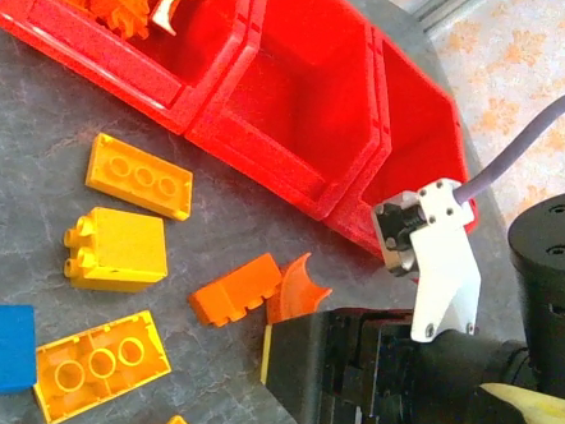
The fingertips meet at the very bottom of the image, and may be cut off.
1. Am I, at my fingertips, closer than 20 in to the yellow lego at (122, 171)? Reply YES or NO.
YES
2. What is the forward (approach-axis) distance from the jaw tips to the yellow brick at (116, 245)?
5.7 in
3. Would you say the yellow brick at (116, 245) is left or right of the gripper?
left
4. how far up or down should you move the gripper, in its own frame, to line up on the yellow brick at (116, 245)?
1.6 in down
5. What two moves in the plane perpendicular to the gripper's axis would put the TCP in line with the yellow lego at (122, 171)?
2.2 in left and 1.0 in down
